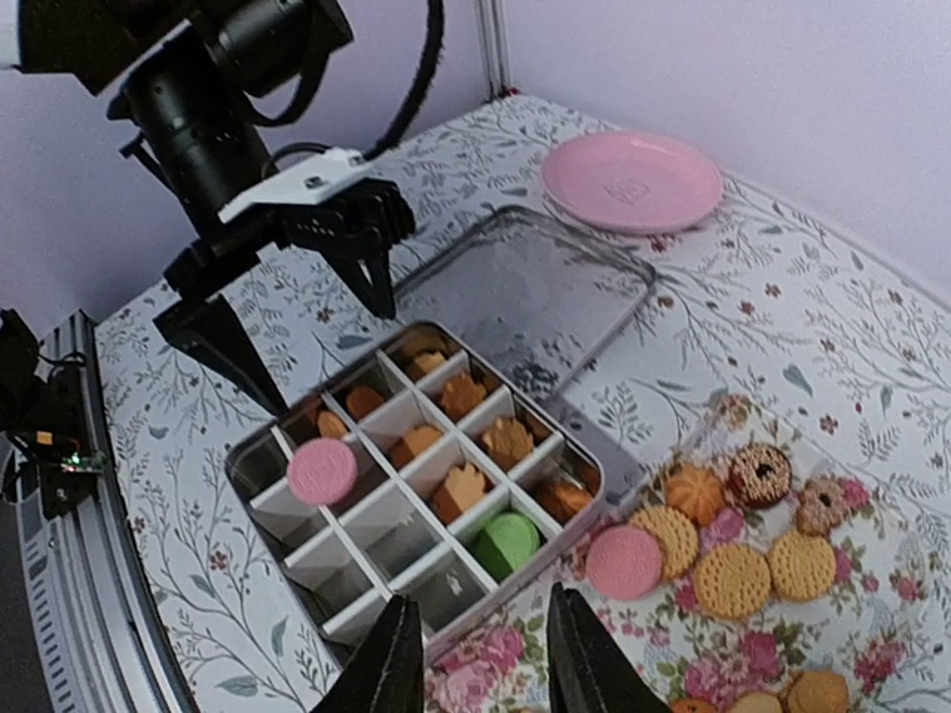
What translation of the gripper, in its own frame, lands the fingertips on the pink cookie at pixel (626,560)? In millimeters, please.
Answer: Using the gripper's own axes, the move from the fingertips to the pink cookie at pixel (626,560) is 85 mm to the right, 134 mm down and 128 mm forward.
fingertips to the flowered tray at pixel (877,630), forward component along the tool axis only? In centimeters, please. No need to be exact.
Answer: Ignoring sideways offset, the flowered tray at pixel (877,630) is ahead of the fingertips along the gripper's axis by 6 cm.
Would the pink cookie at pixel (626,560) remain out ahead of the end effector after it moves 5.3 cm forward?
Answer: yep
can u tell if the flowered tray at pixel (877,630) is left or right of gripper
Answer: In the photo, the flowered tray at pixel (877,630) is found to the right of the gripper.
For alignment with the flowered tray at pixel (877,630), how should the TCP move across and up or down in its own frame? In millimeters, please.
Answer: The alignment correction needed for the flowered tray at pixel (877,630) in the gripper's own frame is 251 mm to the right and 163 mm down.
